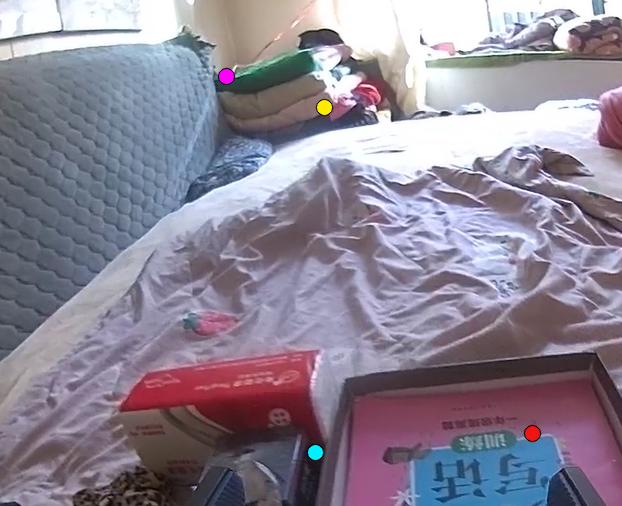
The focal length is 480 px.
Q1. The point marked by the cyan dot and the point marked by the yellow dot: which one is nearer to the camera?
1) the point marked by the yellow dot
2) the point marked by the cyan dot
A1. 2)

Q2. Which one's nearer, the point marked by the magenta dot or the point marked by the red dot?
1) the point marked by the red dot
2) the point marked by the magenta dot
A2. 1)

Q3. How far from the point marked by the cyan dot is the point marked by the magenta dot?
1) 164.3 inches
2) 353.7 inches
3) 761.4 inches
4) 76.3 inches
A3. 4)

